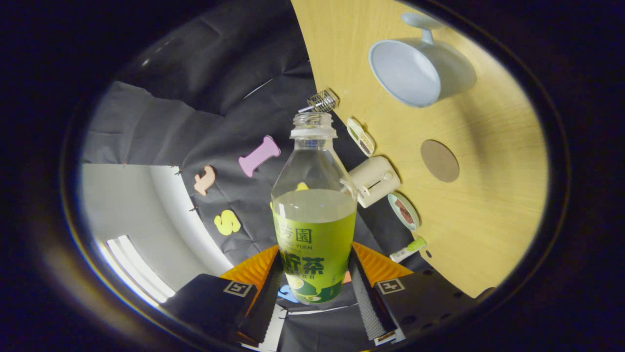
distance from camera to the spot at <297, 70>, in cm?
Depth: 77.0 cm.

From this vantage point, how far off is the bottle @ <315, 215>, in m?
It's about 0.082 m away.

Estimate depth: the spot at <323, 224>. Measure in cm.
Estimated at 8.2 cm.

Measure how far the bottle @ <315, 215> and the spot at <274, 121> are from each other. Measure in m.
It comes to 0.921 m.

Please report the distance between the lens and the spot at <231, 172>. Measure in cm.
That's 96.0 cm.

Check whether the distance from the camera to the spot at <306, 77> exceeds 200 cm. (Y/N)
N

